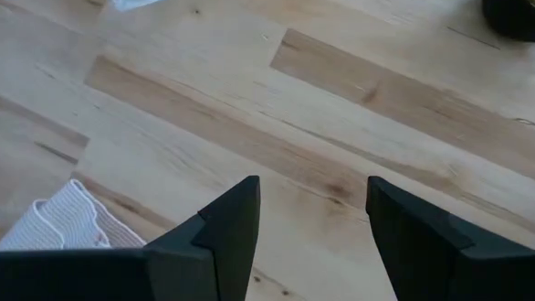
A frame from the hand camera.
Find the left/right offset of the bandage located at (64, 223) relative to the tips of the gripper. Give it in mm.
left by 212 mm
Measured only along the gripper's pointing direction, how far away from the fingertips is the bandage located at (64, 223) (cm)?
12.5 cm
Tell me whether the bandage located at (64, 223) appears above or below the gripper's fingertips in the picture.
below
